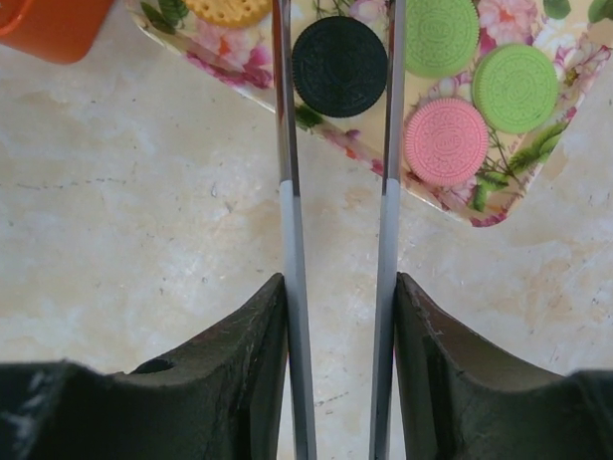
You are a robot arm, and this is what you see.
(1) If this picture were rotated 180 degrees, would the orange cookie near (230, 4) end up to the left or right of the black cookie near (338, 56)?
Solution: right
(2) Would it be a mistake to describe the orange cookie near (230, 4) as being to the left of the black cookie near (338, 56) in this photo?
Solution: no
